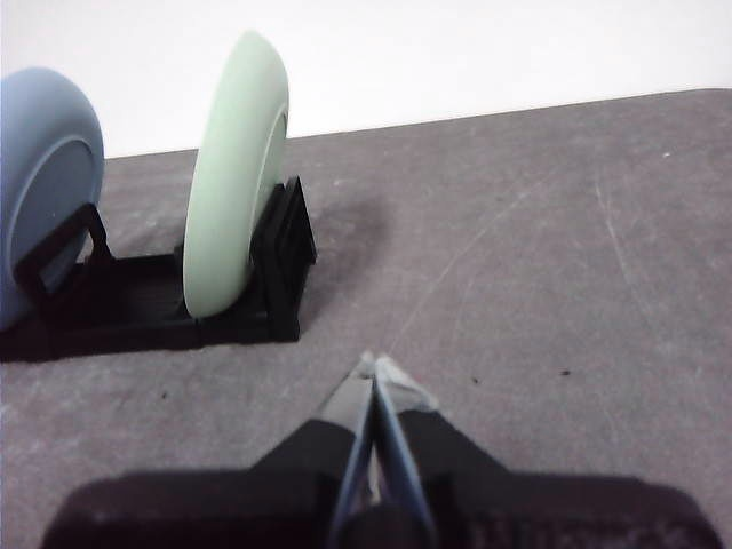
How far does the camera sit from the surface at 462,77? Roughly is fine.
approx. 72 cm

Along the viewing direction, how far away is the surface at 230,408? Roughly is fine.
approx. 32 cm

Range to the surface at 68,380? Roughly is fine.
approx. 36 cm

what depth is the surface at 518,71 at
Roughly is fine.
approx. 72 cm

